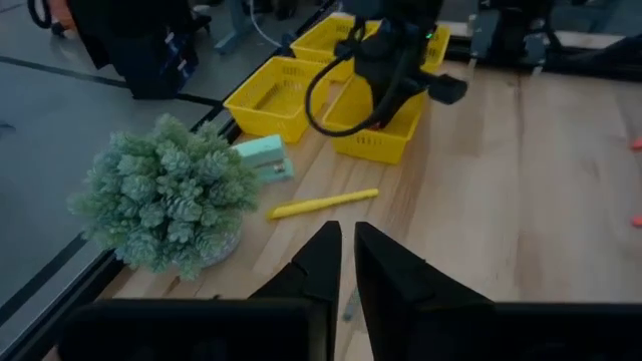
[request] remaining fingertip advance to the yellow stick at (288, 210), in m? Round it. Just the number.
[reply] 0.25
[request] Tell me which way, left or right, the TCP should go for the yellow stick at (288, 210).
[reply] left
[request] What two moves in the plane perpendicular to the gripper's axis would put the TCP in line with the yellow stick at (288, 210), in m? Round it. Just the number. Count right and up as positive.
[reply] (-0.05, -0.10)
